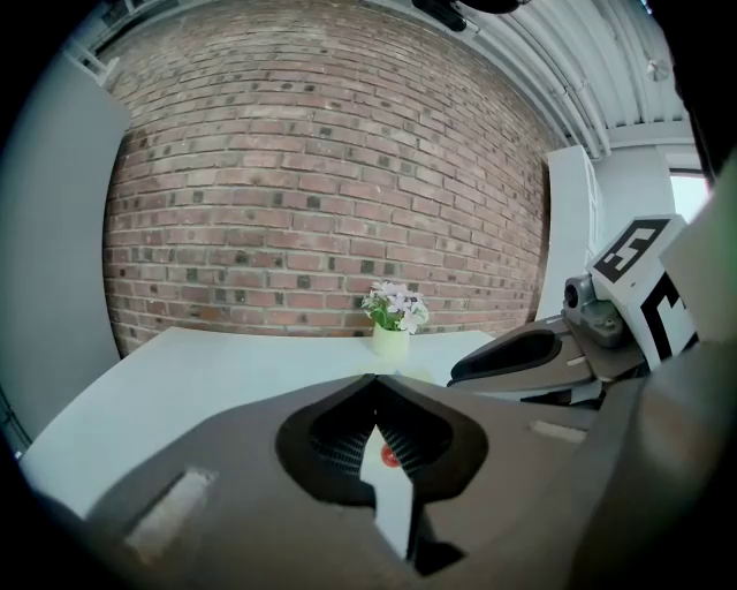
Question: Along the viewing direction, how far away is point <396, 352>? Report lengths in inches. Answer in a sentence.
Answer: From the viewpoint of this photo, point <396, 352> is 17.3 in away.

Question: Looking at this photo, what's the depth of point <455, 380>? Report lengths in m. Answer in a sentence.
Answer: The z-distance from the camera to point <455, 380> is 0.123 m.

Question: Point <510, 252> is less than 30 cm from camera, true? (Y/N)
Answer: N

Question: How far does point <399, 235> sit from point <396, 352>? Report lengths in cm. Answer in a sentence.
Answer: Taking depth into account, point <396, 352> and point <399, 235> are 35.4 cm apart.

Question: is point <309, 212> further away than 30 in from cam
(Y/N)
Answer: N

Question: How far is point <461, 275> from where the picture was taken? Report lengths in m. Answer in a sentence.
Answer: Point <461, 275> appears at a camera distance of 0.652 m.

